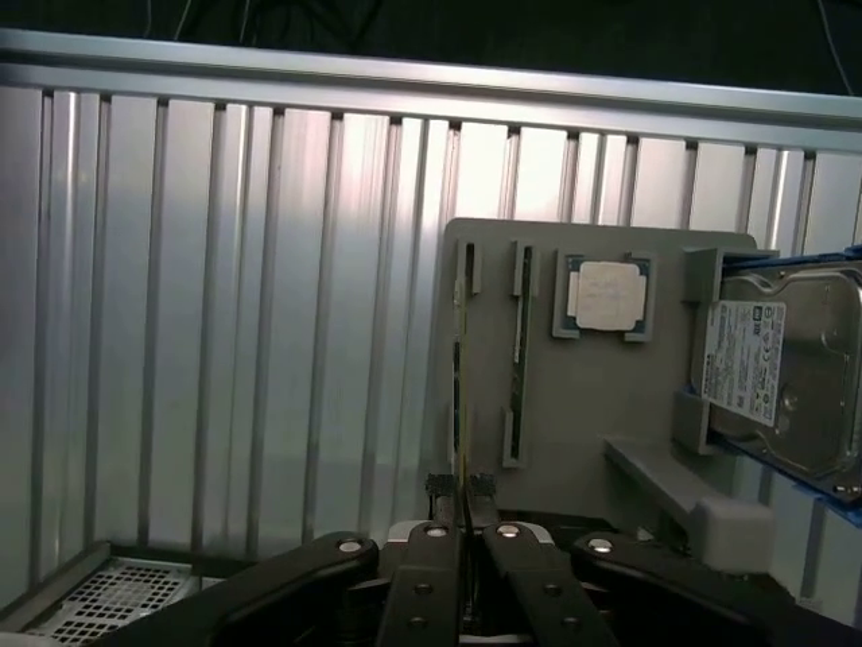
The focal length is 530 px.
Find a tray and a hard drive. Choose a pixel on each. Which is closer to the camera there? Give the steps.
Tray: at (591, 405), depth: about 35.7 cm
Hard drive: at (773, 365), depth: about 26.4 cm
Depths: 26.4 < 35.7
Closer: hard drive
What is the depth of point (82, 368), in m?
0.369
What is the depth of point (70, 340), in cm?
36.9
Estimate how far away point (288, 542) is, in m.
0.373
